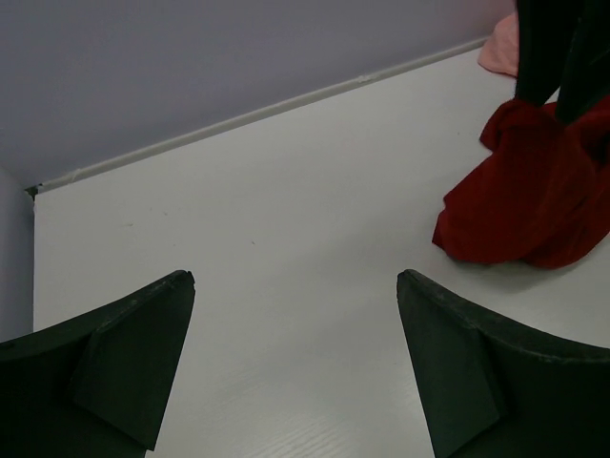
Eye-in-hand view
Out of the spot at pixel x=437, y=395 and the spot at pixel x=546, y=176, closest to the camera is the spot at pixel x=437, y=395.
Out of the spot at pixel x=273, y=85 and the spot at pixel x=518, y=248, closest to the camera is the spot at pixel x=518, y=248.
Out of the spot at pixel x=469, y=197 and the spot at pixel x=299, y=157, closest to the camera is the spot at pixel x=469, y=197.
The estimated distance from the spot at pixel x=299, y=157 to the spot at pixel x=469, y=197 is 27.2 cm.
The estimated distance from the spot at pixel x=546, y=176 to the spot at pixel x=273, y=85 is 47.1 cm.
